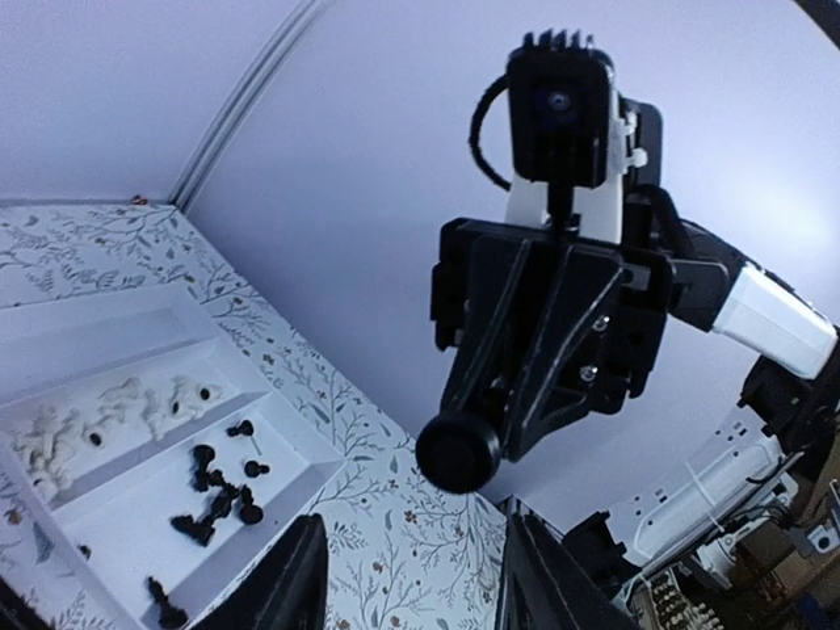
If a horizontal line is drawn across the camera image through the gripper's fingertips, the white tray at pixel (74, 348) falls above it.
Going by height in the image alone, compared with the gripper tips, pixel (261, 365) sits higher.
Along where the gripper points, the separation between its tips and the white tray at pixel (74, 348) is 20.0 centimeters.
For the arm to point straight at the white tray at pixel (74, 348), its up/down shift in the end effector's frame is 7.7 centimeters down.
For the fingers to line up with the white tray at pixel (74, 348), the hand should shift 29.6 centimeters left.
